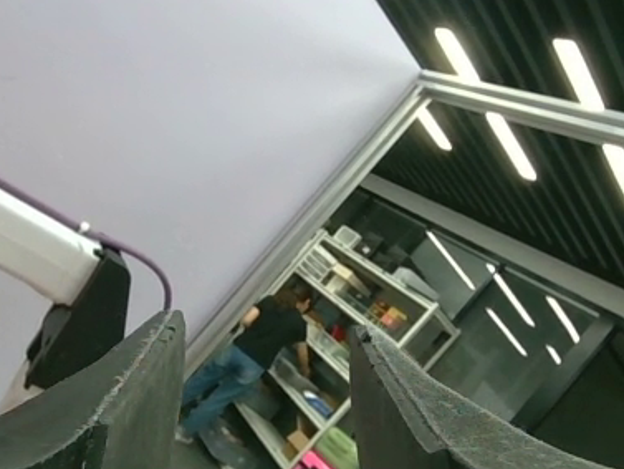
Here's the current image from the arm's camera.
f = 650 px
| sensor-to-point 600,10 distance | 246.4 cm |
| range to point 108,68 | 77.2 cm |
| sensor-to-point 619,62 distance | 261.9 cm |
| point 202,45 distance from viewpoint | 82.6 cm |
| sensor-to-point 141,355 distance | 11.1 cm |
